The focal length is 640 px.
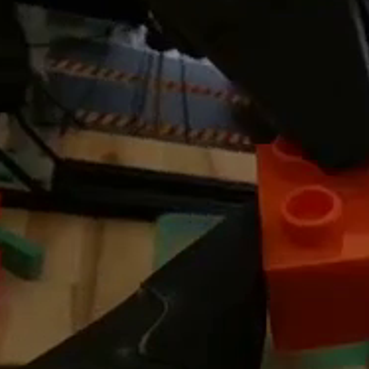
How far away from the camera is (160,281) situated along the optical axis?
0.264 feet

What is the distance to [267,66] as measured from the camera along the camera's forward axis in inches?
4.35

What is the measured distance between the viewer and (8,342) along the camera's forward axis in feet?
1.602

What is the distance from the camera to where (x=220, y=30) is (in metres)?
0.118

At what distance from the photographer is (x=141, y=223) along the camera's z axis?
0.651 m

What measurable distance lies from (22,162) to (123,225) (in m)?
0.112

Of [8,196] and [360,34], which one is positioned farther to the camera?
[8,196]

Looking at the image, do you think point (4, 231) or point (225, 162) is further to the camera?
point (225, 162)

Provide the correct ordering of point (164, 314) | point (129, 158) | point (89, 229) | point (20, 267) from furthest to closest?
point (129, 158) > point (89, 229) > point (20, 267) > point (164, 314)

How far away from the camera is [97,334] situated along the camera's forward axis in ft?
0.225

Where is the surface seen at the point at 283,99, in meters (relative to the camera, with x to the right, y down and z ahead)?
(0.017, -0.014, 0.107)

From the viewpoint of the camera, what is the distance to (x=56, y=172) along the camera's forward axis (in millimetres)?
668

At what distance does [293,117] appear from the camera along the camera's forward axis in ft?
0.345

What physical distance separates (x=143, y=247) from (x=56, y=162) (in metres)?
0.134

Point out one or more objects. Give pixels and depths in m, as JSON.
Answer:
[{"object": "orange block", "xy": [366, 249], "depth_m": 0.089}]

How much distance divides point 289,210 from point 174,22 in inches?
1.98

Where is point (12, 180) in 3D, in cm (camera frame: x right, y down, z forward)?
(-15.5, -0.6, 63.5)
